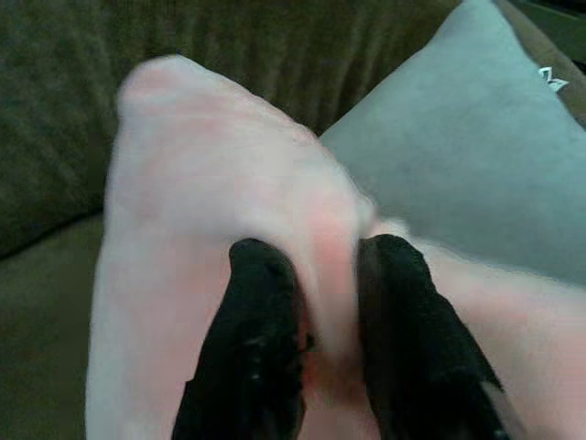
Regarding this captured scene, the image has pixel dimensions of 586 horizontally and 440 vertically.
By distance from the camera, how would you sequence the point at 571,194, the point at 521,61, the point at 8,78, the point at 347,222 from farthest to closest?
the point at 8,78 → the point at 521,61 → the point at 571,194 → the point at 347,222

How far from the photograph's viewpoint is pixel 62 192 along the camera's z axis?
0.480m

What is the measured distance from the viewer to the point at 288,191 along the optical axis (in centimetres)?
9.6

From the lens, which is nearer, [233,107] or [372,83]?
[233,107]

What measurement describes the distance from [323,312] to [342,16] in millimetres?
379

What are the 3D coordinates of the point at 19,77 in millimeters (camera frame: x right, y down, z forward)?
(-285, -146, 385)

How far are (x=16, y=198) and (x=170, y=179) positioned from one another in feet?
1.418

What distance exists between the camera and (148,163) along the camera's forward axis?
14.6cm

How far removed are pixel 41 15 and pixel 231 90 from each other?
335 mm

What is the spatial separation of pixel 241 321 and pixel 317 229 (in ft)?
0.103

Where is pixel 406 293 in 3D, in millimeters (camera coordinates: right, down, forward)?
(21, 14, 69)

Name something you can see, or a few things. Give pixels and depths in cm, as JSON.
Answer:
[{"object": "pink fabric", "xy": [333, 239], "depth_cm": 8.6}]

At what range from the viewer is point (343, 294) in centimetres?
8.0

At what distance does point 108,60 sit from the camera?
1.323 feet

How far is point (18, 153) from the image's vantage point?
0.420 m

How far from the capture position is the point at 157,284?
125 mm

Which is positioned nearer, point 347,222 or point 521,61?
point 347,222

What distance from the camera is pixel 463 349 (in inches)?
2.38
